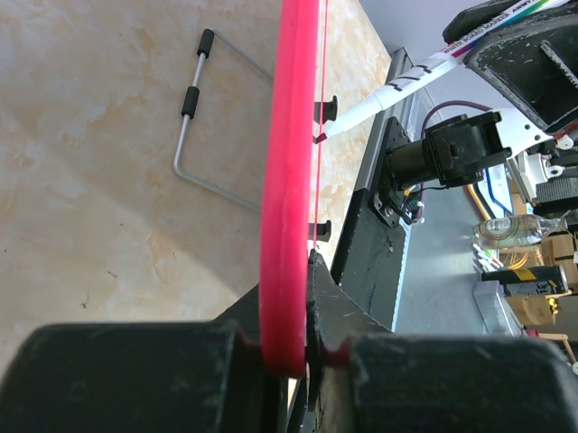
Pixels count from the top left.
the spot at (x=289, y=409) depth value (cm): 31
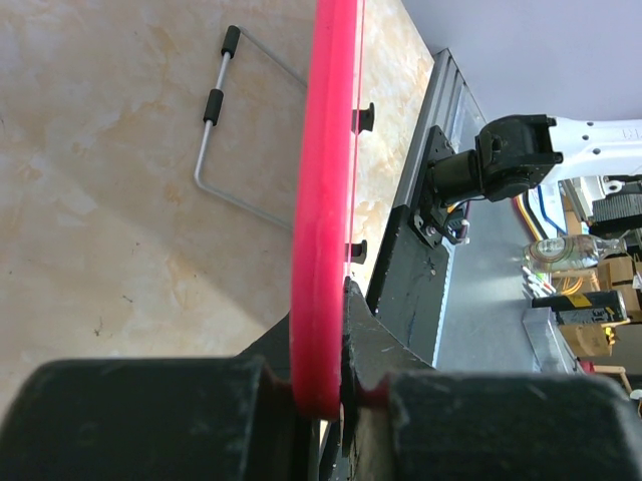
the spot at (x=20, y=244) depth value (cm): 19
